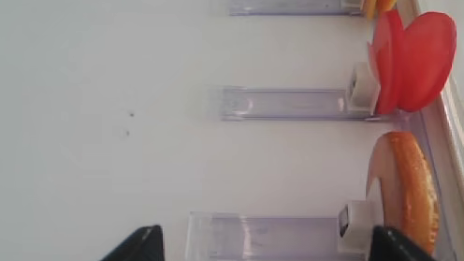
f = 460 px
The estimated length of the red tomato slice at 431,36 is 2.9 inches.
The distance from the camera to the red tomato slice at 431,36 is 13.6 inches.
